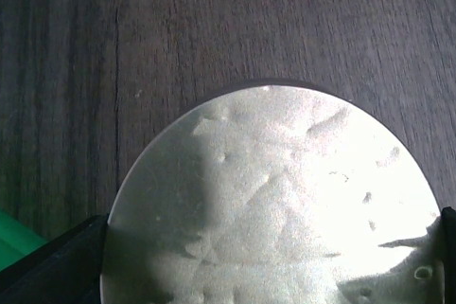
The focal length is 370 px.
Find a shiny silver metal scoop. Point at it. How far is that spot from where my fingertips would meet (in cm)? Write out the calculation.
Where the fingertips would meet: at (279, 236), depth ≈ 9.5 cm
Shiny silver metal scoop: at (276, 207), depth ≈ 8.8 cm
Ahead = object depth - fingertip depth = 8.8 - 9.5 = -0.7 cm
Right of the fingertips ≈ -0.1 cm
Down from the fingertips ≈ -1.0 cm
Total distance = √(ahead² + right² + down²) = √((-0.7)² + (-0.1)² + (-1.0)²) = 1.2 cm
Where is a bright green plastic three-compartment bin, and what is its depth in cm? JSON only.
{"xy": [1, 241], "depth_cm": 13.1}
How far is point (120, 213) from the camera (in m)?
0.087
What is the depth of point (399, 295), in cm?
8.4
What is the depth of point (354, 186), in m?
0.090
